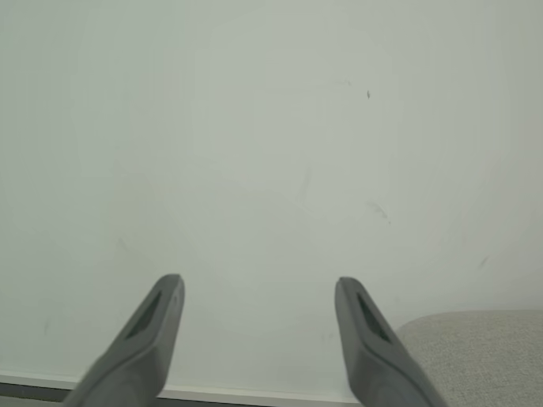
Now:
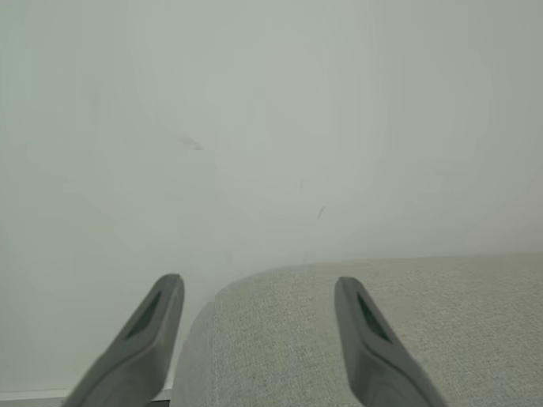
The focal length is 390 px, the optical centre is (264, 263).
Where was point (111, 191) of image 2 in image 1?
[314, 249]
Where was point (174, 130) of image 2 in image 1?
[365, 204]
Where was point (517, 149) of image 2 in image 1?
out of view
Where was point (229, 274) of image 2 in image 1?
[400, 315]
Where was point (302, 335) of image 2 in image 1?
[484, 368]
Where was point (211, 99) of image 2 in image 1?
[395, 181]
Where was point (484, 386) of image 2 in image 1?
out of view
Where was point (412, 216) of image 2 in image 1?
out of view
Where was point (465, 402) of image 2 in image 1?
out of view
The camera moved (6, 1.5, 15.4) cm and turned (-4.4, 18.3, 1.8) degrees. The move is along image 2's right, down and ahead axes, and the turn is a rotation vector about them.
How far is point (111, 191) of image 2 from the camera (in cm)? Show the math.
In image 1: (314, 249)
Lens distortion: small
Without the rotation = (314, 249) rotated by (4.4, -18.3, -1.8) degrees = (187, 219)
Disparity in x = 187 - 111 = 76 px
Pixels from centre = 187 - 264 = -77 px
Depth = (focal length * move right - pixels from centre * move ahead) / disparity = (390 * 6 - (-77) * 15.4) / 76 = (2340 - (-1185.8)) / 76 = 3525.8 / 76 = 46.4 cm
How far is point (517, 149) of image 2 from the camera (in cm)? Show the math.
In image 1: out of view, so can't triangulate
Depth: about 49.8 cm
